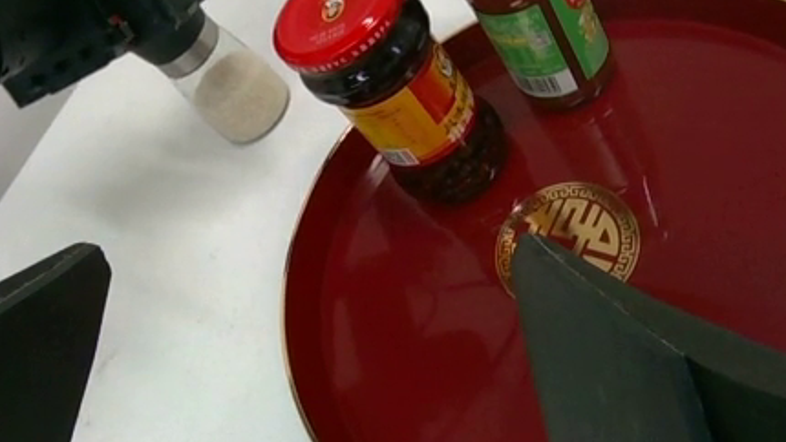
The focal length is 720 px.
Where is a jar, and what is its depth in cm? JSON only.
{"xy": [351, 31], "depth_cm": 30.2}
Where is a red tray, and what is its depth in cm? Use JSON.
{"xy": [733, 178], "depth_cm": 32.0}
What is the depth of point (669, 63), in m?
0.369
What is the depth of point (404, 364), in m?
0.358
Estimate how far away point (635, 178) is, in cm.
34.5
